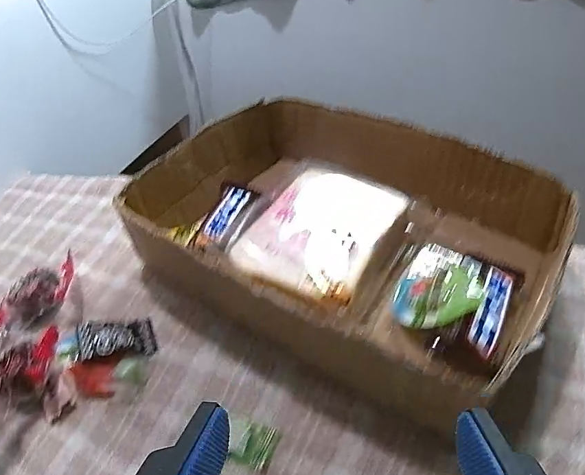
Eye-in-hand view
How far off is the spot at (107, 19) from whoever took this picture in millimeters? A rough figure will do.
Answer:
Approx. 590mm
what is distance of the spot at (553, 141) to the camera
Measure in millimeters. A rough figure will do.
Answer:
Approx. 594mm
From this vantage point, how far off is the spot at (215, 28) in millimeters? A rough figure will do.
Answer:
Approx. 712mm
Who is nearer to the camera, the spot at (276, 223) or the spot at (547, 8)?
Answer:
The spot at (276, 223)
